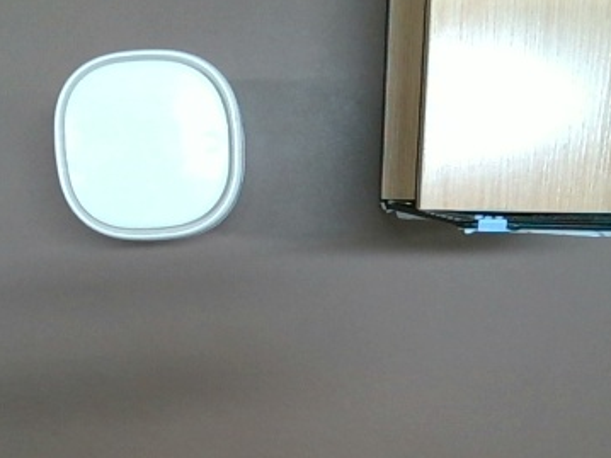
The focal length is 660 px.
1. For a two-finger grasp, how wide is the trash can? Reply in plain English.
Side to side, the width of the trash can is about 13.5 centimetres.
